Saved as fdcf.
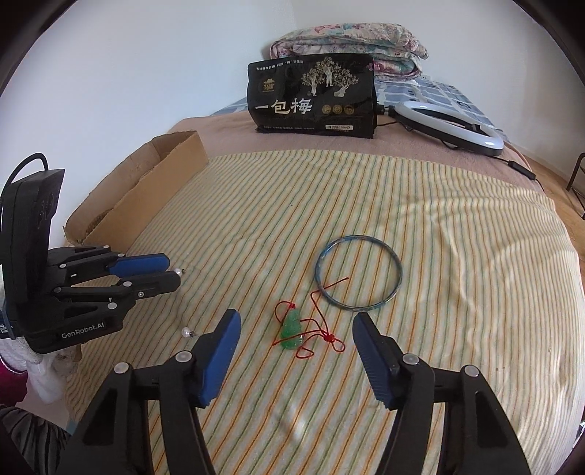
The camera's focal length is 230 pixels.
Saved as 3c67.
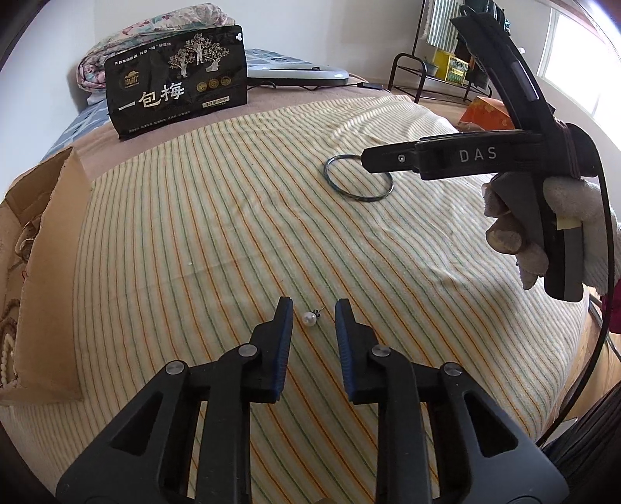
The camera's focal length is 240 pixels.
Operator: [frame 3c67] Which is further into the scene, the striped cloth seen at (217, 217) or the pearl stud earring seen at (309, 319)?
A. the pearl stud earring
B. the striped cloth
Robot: B
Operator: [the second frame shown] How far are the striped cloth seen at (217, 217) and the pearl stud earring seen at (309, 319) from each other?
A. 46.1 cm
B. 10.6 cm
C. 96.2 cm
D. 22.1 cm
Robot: B
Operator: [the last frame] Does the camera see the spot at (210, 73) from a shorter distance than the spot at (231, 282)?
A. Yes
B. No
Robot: B
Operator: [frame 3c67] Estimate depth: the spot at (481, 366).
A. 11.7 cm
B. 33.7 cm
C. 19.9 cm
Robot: A
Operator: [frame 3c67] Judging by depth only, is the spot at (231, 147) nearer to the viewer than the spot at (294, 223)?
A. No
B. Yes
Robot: A
